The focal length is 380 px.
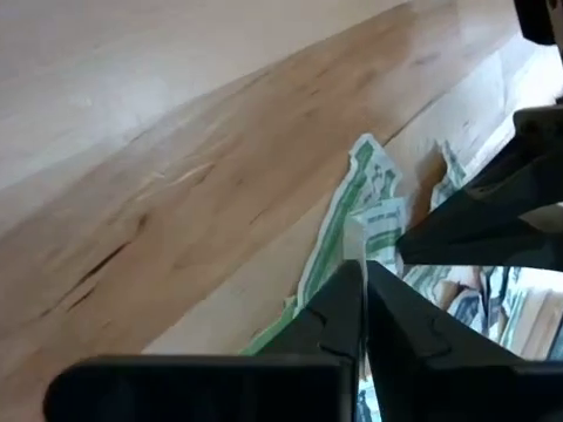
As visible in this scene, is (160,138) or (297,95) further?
(297,95)

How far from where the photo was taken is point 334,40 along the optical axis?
0.114 meters

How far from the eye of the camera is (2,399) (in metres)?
0.071

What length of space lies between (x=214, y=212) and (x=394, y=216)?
3.23 inches

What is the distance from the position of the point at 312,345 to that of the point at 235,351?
0.049 m

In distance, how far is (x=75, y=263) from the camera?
7.6cm

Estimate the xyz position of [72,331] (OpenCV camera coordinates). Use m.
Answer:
(-0.040, 0.023, 0.077)

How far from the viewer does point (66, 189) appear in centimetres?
7.3

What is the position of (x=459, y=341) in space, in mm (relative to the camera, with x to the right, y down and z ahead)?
(29, 21, 59)

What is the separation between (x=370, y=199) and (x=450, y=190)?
0.207ft

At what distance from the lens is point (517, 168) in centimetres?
14.0

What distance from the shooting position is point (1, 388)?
2.78 inches

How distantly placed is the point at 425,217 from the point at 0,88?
0.137 m

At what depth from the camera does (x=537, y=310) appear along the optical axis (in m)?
0.341

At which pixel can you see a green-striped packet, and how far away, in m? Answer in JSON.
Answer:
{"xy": [357, 223], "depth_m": 0.133}

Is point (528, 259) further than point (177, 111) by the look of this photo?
Yes

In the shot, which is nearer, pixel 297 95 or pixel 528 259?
pixel 297 95

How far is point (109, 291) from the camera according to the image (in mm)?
80
